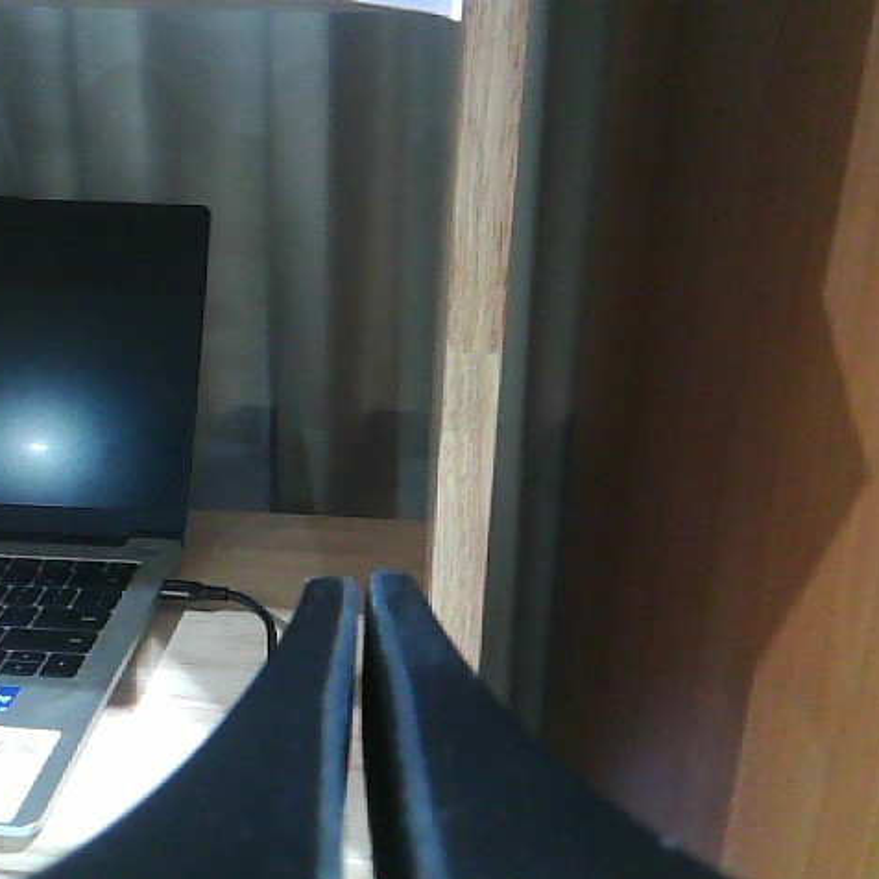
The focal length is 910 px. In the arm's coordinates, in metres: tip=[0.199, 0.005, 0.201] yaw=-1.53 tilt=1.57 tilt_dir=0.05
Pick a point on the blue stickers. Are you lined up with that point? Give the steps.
Blue stickers: pixel (0, 698)
Spot straight below the gripper: below the image
Gap right in the image ≈ -0.149 m
Gap up in the image ≈ 0.232 m
Image right, in the arm's axes = (cos(yaw), sin(yaw)) = (cos(-1.53), sin(-1.53)) = (0.041, -0.999)
Image up, in the arm's axes = (-sin(yaw), cos(yaw)) = (0.999, 0.041)
Move = gap right × image right + gap up × image up = -0.149 × (0.041, -0.999) + 0.232 × (0.999, 0.041) = (0.226, 0.158) m
Goal = tip + move = (0.199, 0.005) + (0.226, 0.158) = (0.425, 0.163) m
Distance to move = √(0.226² + 0.158²) = 0.276 m
Lined up (within 0.02 m)? 0.276 ≥ 0.02, so no
